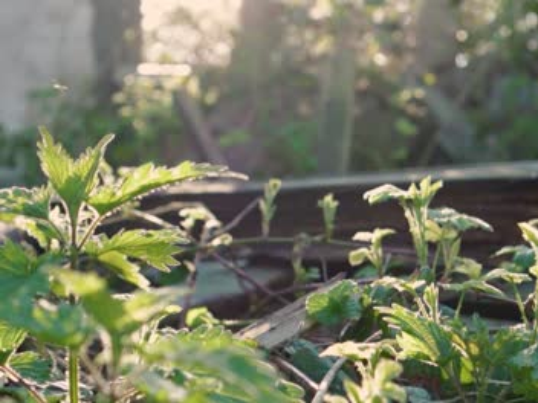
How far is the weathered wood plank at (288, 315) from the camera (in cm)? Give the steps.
Endpoints: (237, 336), (345, 274)
Physical size ~ 9.4 cm
Apparent size = sqrt((345 - 237)**2 + (336 - 274)**2) = 125 px
Focal length ~ 1560 px
Distance = focal length * physical size / apparent size = 1560 * 9.4 / 125 = 117.3 cm
